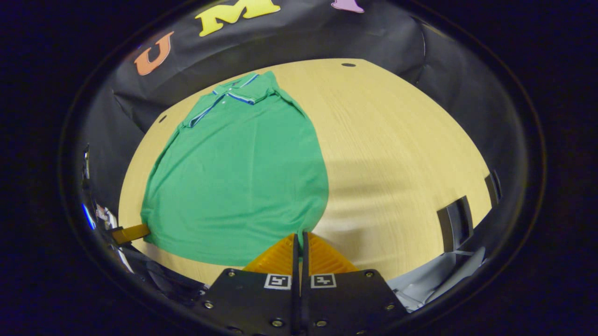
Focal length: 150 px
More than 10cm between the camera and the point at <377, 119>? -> Yes
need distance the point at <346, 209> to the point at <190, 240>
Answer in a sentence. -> The segment joining the point at <346, 209> and the point at <190, 240> has a length of 22.0cm.
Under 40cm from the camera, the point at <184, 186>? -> Yes
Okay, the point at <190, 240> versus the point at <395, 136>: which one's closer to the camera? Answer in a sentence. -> Comparing the point at <190, 240> and the point at <395, 136>, the smaller distance from the camera belongs to the point at <190, 240>.
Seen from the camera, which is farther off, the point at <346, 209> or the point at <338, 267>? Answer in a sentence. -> Measured from the camera, the farther of the point at <346, 209> and the point at <338, 267> is the point at <346, 209>.
